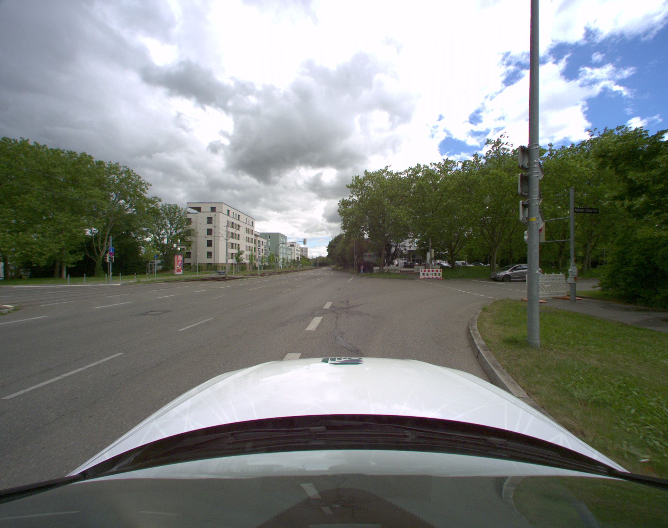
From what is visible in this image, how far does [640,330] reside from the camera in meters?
5.37

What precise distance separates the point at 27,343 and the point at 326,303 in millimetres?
7481

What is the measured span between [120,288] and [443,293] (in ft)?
80.3

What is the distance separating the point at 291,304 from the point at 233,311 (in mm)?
2026

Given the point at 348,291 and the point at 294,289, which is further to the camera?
the point at 294,289

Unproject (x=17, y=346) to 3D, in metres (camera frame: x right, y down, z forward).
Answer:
(-6.43, 1.66, 5.01)

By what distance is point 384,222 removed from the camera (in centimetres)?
3669

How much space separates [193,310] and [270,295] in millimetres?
4403

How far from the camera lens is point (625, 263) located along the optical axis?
9.29m

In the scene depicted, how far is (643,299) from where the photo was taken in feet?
28.7

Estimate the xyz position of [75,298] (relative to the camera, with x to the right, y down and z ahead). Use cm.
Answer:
(-1424, 192, 1353)

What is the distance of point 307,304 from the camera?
31.2 ft

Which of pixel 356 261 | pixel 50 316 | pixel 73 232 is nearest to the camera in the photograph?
pixel 50 316

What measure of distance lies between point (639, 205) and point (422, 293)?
8921mm

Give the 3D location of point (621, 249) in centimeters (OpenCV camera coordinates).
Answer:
(1051, -49, 928)

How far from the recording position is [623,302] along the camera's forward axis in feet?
30.4

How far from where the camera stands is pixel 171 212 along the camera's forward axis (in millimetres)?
52348

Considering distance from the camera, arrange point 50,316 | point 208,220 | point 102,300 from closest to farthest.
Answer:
point 50,316 → point 102,300 → point 208,220

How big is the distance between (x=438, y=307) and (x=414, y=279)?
18382mm

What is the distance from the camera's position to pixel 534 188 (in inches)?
191

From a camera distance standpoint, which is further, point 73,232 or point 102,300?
point 73,232

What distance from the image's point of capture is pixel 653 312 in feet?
23.6

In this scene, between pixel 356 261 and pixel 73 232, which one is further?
pixel 356 261
